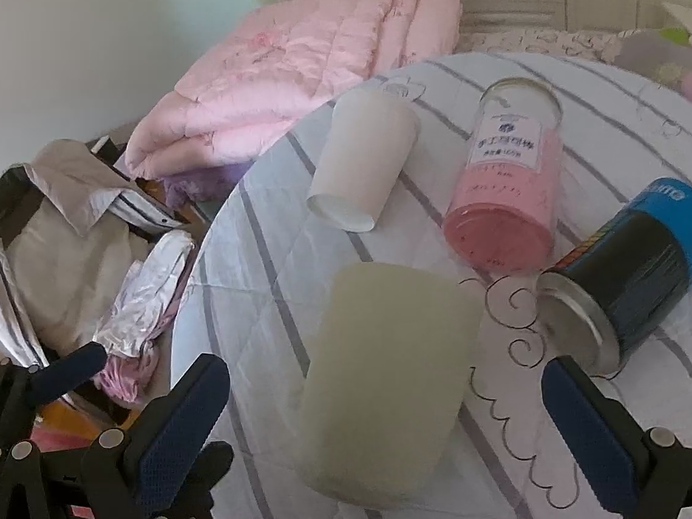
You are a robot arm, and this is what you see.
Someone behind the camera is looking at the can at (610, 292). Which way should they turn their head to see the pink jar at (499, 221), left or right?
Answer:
left
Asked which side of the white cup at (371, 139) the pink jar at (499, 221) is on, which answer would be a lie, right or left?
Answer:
left
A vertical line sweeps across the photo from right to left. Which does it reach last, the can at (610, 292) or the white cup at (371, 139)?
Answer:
the white cup
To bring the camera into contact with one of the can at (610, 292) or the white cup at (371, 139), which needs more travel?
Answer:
the white cup
